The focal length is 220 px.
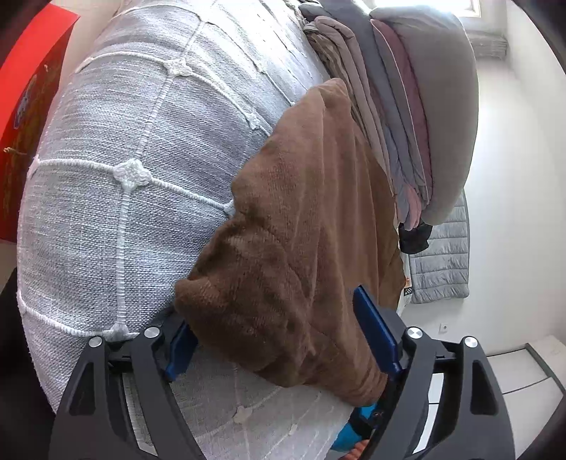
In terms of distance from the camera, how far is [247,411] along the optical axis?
13.0 cm

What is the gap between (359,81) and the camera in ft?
1.446

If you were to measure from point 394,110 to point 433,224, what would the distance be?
605 mm

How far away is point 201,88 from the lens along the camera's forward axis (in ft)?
0.440

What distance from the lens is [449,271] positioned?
155.1 cm

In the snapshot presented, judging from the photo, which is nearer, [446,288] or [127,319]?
[127,319]

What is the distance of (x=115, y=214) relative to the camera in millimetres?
86

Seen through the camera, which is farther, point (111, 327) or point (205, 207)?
point (205, 207)

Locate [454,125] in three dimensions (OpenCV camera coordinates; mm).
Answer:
(523, -325, 445)

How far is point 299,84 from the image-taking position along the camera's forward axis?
0.274m

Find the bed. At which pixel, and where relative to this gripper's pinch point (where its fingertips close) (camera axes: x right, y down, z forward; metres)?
(117,170), offset (-0.086, -0.067, -0.044)

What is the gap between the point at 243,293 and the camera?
0.092 metres

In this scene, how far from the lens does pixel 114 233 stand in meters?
0.085

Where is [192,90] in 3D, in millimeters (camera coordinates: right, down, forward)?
(-67, -106, 128)

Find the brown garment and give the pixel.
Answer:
(301,248)

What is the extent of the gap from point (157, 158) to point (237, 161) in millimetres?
67

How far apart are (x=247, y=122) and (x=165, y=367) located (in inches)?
7.31

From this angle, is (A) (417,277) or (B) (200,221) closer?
(B) (200,221)

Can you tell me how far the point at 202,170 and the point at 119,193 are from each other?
0.195ft
